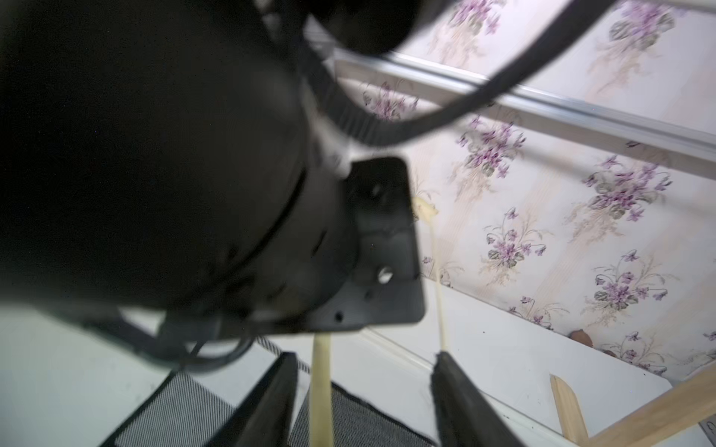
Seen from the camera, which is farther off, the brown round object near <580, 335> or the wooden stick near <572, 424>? That's the brown round object.
